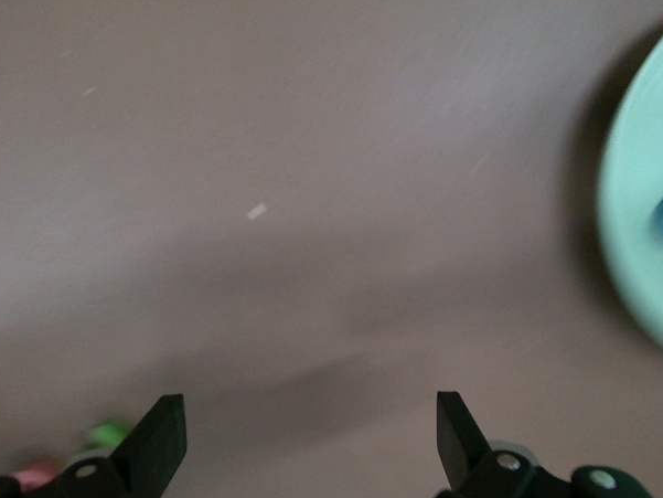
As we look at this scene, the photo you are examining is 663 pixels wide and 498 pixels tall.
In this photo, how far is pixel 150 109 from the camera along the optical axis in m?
0.23

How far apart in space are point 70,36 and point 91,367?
180mm

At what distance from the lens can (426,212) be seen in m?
0.23

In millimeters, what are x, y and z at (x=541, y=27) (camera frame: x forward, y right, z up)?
(210, 106, 112)

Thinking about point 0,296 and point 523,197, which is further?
point 0,296

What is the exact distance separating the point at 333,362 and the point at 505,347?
96 mm

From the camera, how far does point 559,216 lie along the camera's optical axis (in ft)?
0.73

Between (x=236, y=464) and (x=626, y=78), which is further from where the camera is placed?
(x=236, y=464)

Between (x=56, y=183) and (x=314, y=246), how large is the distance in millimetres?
144

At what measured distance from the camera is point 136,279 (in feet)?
0.78

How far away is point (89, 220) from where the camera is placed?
234 millimetres

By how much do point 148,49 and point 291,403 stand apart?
0.679 ft

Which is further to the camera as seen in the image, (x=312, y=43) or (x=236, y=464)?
(x=236, y=464)

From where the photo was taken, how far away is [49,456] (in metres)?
0.26

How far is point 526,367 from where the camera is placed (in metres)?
0.24

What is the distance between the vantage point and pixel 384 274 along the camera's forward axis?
0.23 meters

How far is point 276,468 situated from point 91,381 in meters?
0.12

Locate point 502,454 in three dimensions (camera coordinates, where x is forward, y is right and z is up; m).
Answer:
(0.106, 0.043, -0.052)

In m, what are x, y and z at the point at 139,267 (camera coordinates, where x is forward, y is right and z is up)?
(0.237, -0.106, -0.010)

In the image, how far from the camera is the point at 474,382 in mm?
239

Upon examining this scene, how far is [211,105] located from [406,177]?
10.9 centimetres
